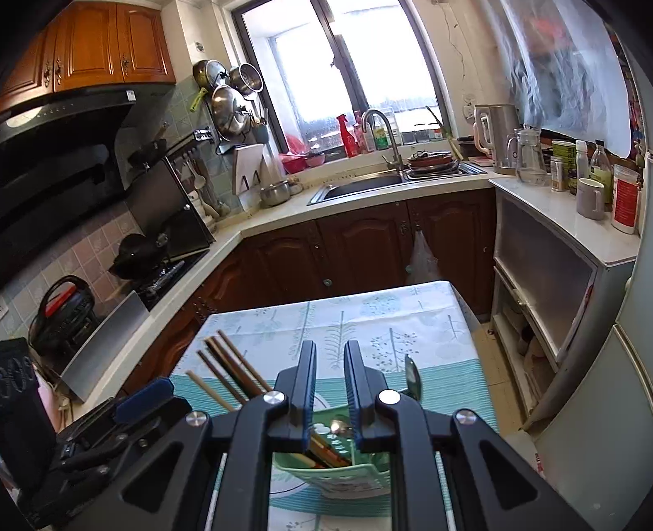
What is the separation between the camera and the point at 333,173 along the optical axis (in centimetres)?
144.7

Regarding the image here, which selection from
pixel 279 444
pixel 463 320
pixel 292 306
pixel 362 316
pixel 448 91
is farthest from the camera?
pixel 448 91

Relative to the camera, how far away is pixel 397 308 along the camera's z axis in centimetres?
50.5

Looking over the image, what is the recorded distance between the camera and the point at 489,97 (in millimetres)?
997

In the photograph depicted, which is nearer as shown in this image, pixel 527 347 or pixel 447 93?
pixel 527 347

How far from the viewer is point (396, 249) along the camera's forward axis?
1021 millimetres

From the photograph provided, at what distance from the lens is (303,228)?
3.421ft

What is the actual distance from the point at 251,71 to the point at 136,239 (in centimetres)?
116.0

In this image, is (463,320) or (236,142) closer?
(463,320)

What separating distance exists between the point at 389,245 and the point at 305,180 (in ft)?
2.417

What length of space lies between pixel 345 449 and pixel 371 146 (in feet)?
4.928

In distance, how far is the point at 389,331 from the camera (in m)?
0.456

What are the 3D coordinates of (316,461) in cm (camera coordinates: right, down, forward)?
(-0.9, 17.1, 17.6)

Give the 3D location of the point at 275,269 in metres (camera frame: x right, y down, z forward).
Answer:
(-0.236, 0.018, 1.157)

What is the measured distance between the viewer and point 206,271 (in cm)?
83.0

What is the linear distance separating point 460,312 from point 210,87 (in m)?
1.350

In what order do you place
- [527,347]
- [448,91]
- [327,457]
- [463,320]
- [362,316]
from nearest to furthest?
[327,457] → [463,320] → [362,316] → [527,347] → [448,91]

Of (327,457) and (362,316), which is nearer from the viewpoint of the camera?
(327,457)

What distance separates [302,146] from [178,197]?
0.928 metres

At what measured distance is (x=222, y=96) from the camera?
96.4cm

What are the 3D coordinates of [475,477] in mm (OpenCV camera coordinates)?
(37, 51, 38)

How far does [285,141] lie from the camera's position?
1.506 meters

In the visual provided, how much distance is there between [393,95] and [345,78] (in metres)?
0.311
